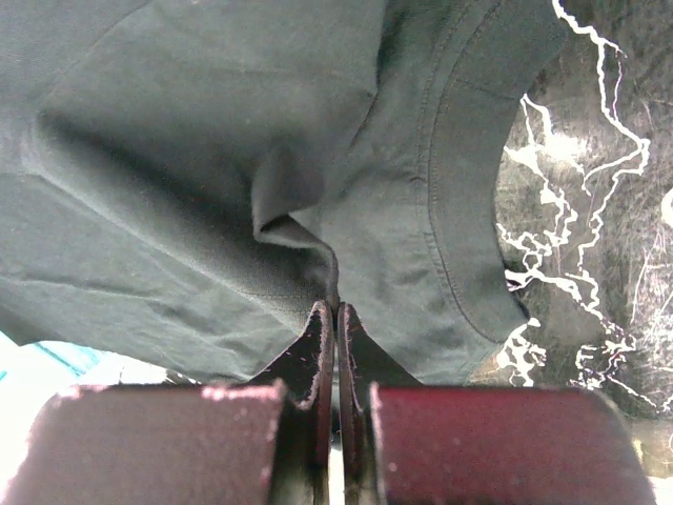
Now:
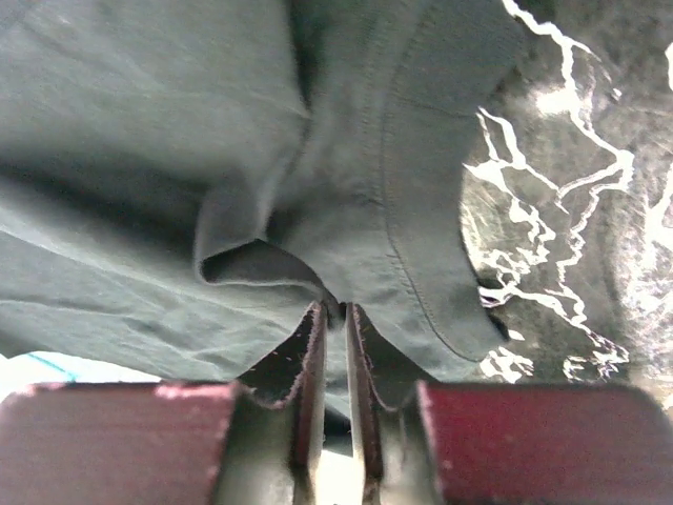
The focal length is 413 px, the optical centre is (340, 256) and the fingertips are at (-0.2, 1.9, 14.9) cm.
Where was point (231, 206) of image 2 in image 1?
[290, 177]
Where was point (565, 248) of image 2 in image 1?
[585, 230]
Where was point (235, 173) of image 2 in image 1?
[298, 146]
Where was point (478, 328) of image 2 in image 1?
[502, 306]
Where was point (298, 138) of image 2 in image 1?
[362, 116]
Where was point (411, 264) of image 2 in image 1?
[445, 243]
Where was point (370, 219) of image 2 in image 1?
[414, 196]
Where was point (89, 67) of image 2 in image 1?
[198, 43]
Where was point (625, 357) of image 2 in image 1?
[632, 345]
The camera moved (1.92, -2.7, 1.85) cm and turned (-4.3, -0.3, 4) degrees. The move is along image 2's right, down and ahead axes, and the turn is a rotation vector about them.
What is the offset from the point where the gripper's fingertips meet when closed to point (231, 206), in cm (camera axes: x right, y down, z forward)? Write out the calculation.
Match in image 1: (290, 177)
Lens distortion: small
Without the rotation = (290, 177) rotated by (4.3, 0.3, -4) degrees = (285, 148)
Disparity in y = 148 - 206 = -58 px
Pixels from centre = 148 - 256 = -108 px
Depth = (focal length × move down - pixels from centre × move ahead) / disparity = (413 × (-2.7) - (-108) × 1.85) / (-58) = (-1115.1 - (-199.8)) / (-58) = -915.3 / (-58) = 15.8 cm
Right of the camera = (x - centre x) × depth / focal length = (231 - 340) × 15.8 / 413 = -4.2 cm
Down from the camera = (y - centre y) × depth / focal length = (206 - 256) × 15.8 / 413 = -1.9 cm
Offset = (right, down, depth) - fingertips = (-4.2, -1.9, 15.8) - (-0.2, 1.9, 14.9) = (-4.0, -3.8, 0.9) cm
Would closing now pinch that exact spot? no
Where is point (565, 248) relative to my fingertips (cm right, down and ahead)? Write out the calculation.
Match in image 1: (585, 230)
Lens distortion: small
Without the rotation = (585, 230) rotated by (4.3, 0.3, -4) degrees = (587, 181)
Disparity in y = 181 - 248 = -67 px
Pixels from centre = 181 - 256 = -75 px
Depth = (focal length × move down - pixels from centre × move ahead) / disparity = (413 × (-2.7) - (-75) × 1.85) / (-67) = (-1115.1 - (-138.75)) / (-67) = -976.35 / (-67) = 14.6 cm
Right of the camera = (x - centre x) × depth / focal length = (565 - 340) × 14.6 / 413 = 8.0 cm
Down from the camera = (y - centre y) × depth / focal length = (248 - 256) × 14.6 / 413 = -0.3 cm
Offset = (right, down, depth) - fingertips = (8.0, -0.3, 14.6) - (-0.2, 1.9, 14.9) = (8.2, -2.2, -0.3) cm
Would closing now pinch that exact spot? no
